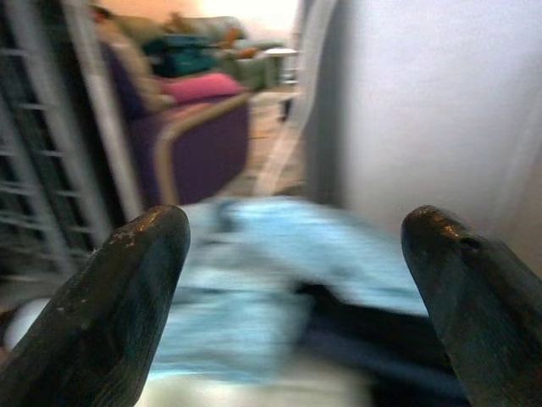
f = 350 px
The distance from the camera to point column 345, row 144 is 70.9 cm.
In camera coordinates, point column 443, row 316 has a depth of 8.2 cm.
From the viewpoint of this photo, point column 55, row 164 is 100.6 cm away.
The segment joining point column 443, row 316 and point column 55, row 164 has a length of 115.4 cm.
Relative to the camera, point column 493, row 374 sits at a depth of 6.6 cm.
As the crow flies, point column 493, row 374 to point column 112, row 123 is 111.8 cm.
In this image, the depth of point column 112, row 123 is roughly 102.0 cm.
From where the picture was taken, point column 366, row 52 is about 61.5 cm away.
